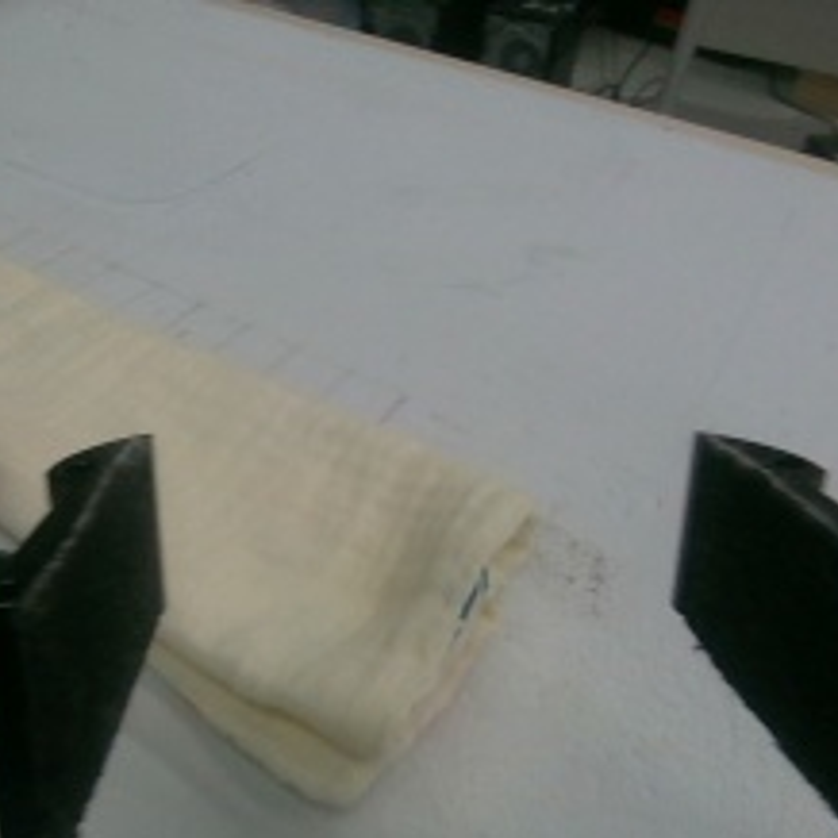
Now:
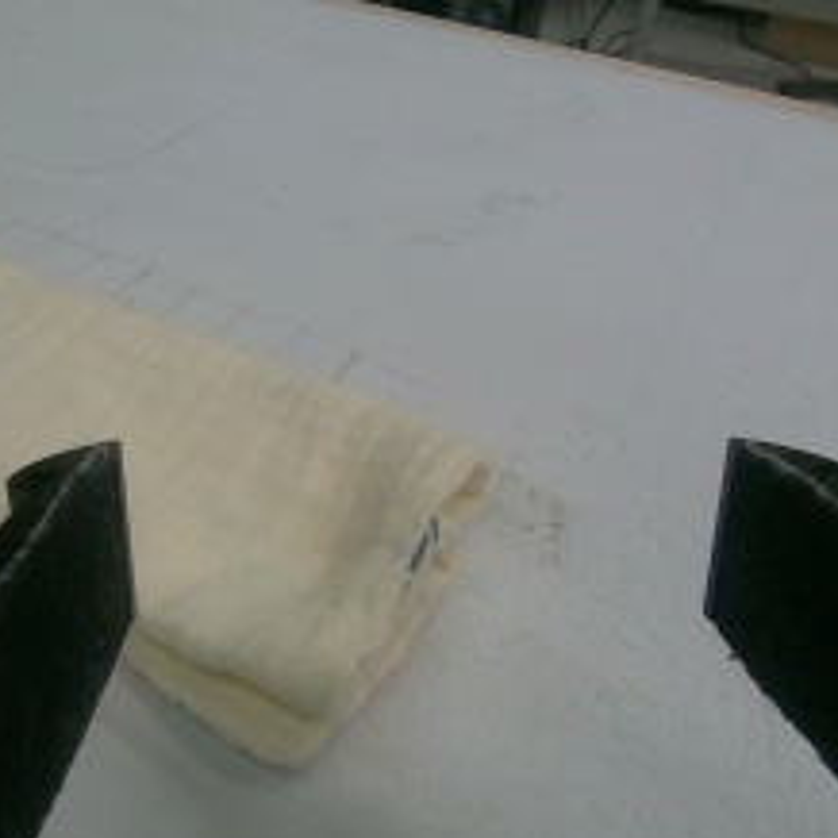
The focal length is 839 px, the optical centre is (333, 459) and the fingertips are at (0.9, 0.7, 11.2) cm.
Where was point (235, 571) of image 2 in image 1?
[288, 609]
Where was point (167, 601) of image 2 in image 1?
[222, 636]
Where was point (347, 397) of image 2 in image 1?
[398, 442]
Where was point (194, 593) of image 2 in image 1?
[248, 629]
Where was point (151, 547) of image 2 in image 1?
[205, 581]
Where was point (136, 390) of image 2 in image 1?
[193, 424]
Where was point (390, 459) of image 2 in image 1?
[441, 507]
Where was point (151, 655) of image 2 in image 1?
[204, 687]
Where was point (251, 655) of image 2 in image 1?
[304, 693]
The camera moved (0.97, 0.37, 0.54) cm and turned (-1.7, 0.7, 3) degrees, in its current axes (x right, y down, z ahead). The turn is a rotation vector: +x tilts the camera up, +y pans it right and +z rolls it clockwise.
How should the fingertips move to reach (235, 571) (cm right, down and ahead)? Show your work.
Same point in image 1: (288, 609)
Lens distortion: small
With the camera's turn undone = (288, 609) rotated by (1.7, -0.7, -3) degrees = (285, 586)
Disparity in x = 285 − 235 = 50 px
Pixels from centre = 285 − 333 = -48 px
Depth = (focal length × move right − pixels from centre × move ahead) / disparity = (839 × 0.97 − (-48) × 0.54) / 50 = (813.83 − (-25.92)) / 50 = 839.75 / 50 = 16.8 cm
Right of the camera = (x − centre x) × depth / focal length = (235 − 333) × 16.8 / 839 = -2.0 cm
Down from the camera = (y − centre y) × depth / focal length = (571 − 459) × 16.8 / 839 = 2.2 cm
From the fingertips = (right, down, depth) − fingertips = (-2.0, 2.2, 16.8) − (0.9, 0.7, 11.2) = (-2.9, 1.5, 5.6) cm
Would closing now pinch that exact spot? no
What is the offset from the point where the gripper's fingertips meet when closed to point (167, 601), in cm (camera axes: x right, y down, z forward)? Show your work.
Same point in image 1: (222, 636)
Lens distortion: small
With the camera's turn undone = (222, 636) rotated by (1.7, -0.7, -3) degrees = (221, 616)
Disparity in x = 221 − 167 = 54 px
Pixels from centre = 221 − 333 = -112 px
Depth = (focal length × move right − pixels from centre × move ahead) / disparity = (839 × 0.97 − (-112) × 0.54) / 54 = (813.83 − (-60.48)) / 54 = 874.31 / 54 = 16.2 cm
Right of the camera = (x − centre x) × depth / focal length = (167 − 333) × 16.2 / 839 = -3.2 cm
Down from the camera = (y − centre y) × depth / focal length = (601 − 459) × 16.2 / 839 = 2.7 cm
From the fingertips = (right, down, depth) − fingertips = (-3.2, 2.7, 16.2) − (0.9, 0.7, 11.2) = (-4.1, 2.0, 5.0) cm
Would closing now pinch that exact spot? no
